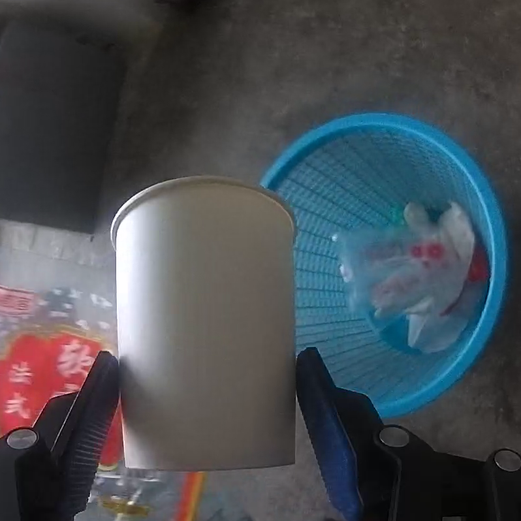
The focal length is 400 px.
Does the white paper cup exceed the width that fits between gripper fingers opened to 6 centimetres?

no

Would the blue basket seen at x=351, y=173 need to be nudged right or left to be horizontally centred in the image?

left

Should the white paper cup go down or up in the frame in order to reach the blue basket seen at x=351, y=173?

up

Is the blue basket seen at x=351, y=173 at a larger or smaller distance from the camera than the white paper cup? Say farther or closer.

farther

